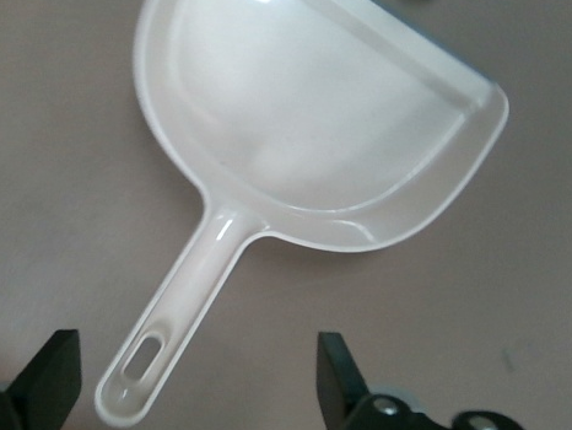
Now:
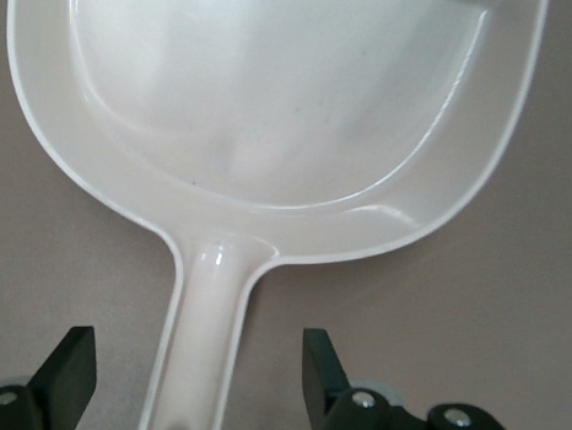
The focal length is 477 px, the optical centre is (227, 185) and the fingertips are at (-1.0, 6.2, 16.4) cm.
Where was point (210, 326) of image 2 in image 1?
[211, 261]
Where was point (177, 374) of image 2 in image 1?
[176, 287]
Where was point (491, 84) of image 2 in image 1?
[449, 167]
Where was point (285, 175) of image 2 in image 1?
[291, 179]
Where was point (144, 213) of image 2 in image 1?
[195, 171]
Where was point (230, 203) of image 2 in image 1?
[245, 185]
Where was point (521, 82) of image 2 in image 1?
[468, 173]
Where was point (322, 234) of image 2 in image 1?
[306, 225]
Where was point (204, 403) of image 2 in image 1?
[189, 310]
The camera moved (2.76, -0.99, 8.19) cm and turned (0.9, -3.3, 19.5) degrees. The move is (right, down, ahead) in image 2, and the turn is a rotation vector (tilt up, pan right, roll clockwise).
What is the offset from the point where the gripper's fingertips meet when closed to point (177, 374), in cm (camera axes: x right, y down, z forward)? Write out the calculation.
In image 1: (176, 287)
Lens distortion: small
Without the rotation = (176, 287) rotated by (-0.9, 3.3, -19.5) degrees = (241, 301)
Parallax in y = 301 - 374 = -73 px
Pixels from centre = 301 - 185 = 116 px
Depth = (focal length * move down - pixels from centre * move ahead) / parallax = (477 * (-0.99) - 116 * 8.19) / (-73) = (-472.23 - 950.04) / (-73) = -1422.27 / (-73) = 19.5 cm
Right of the camera = (x - centre x) * depth / focal length = (177 - 227) * 19.5 / 477 = -2.0 cm
Down from the camera = (y - centre y) * depth / focal length = (374 - 185) * 19.5 / 477 = 7.7 cm
From the fingertips = (right, down, depth) - fingertips = (-2.0, 7.7, 19.5) - (-1.0, 6.2, 16.4) = (-1.0, 1.5, 3.1) cm
If I closed now, would that point be between the fingertips? no
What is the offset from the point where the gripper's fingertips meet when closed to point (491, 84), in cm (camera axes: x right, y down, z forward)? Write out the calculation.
In image 1: (449, 167)
Lens distortion: small
Without the rotation = (449, 167) rotated by (-0.9, 3.3, -19.5) degrees = (464, 94)
Parallax in x = 464 - 491 = -27 px
Pixels from centre = 464 - 227 = 237 px
Depth = (focal length * move right - pixels from centre * move ahead) / parallax = (477 * 2.76 - 237 * 8.19) / (-27) = (1316.52 - 1941.03) / (-27) = -624.51 / (-27) = 23.1 cm
Right of the camera: about 13.0 cm
Down from the camera: about -5.0 cm
From the fingertips = (right, down, depth) - fingertips = (13.0, -5.0, 23.1) - (-1.0, 6.2, 16.4) = (14.0, -11.2, 6.7) cm
If I closed now, would that point be between the fingertips? no
